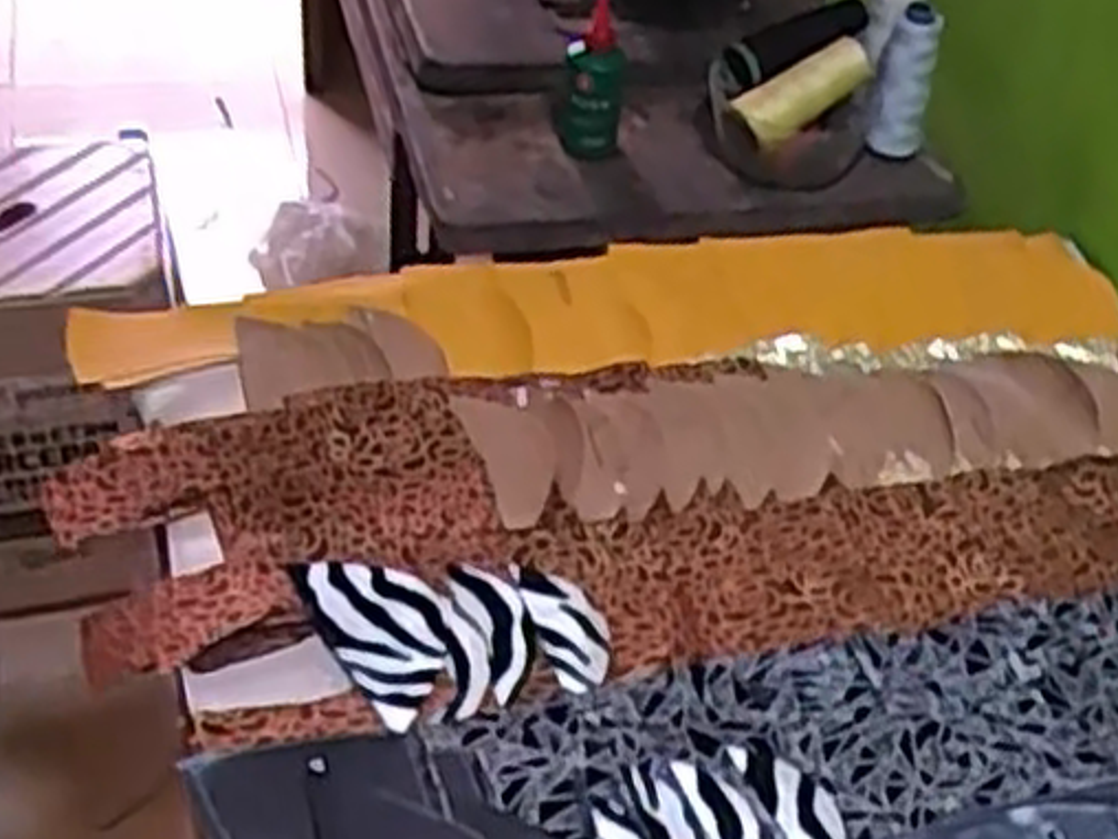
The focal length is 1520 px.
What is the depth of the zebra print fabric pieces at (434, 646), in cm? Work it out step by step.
Opposite edges: (313, 629), (611, 631)
True size: about 13.9 cm
Size in the image = sqrt((611 - 313)^2 + (631 - 629)^2) = 298 px
Depth = focal length * true size / size in the image = 1520 * 13.9 / 298 = 70.9 cm
